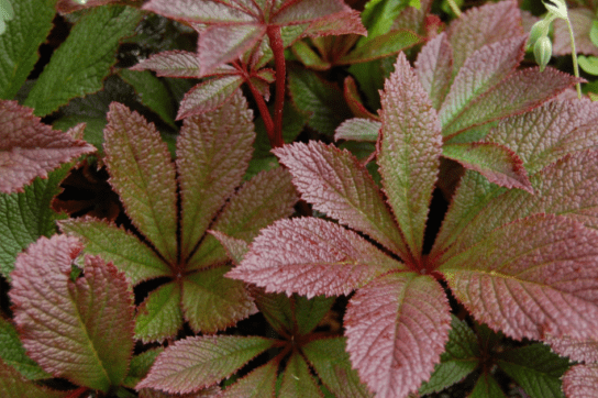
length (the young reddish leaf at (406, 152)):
20.1 centimeters
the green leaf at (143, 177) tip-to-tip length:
17.6 centimeters
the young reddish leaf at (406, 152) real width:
6.0 centimeters
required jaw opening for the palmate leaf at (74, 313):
10.9 centimeters
